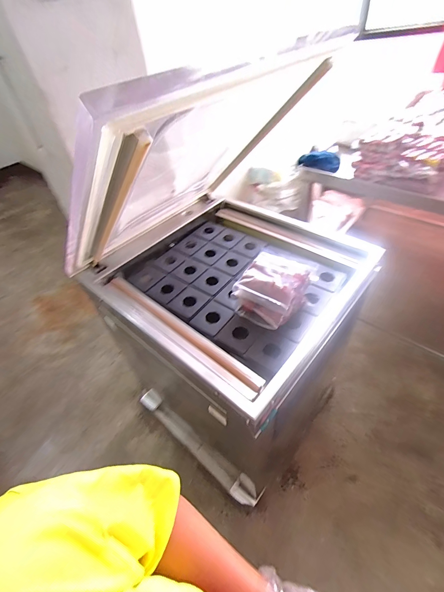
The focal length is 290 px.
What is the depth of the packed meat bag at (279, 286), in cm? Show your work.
Edge pixels: (291, 258), (253, 323)
Real size ≈ 17.7 cm
Size in pixels = √((291 − 253)² + (323 − 258)²) = 75 px
Depth = focal length × real size ÷ size in pixels = 290 × 17.7 ÷ 75 = 68.4 cm
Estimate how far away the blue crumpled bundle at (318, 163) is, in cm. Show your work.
Edge pixels: (299, 158), (339, 166)
Real size ≈ 16.8 cm
Size in pixels = √((339 − 299)² + (166 − 158)²) = 41 px
Depth = focal length × real size ÷ size in pixels = 290 × 16.8 ÷ 41 = 118.8 cm
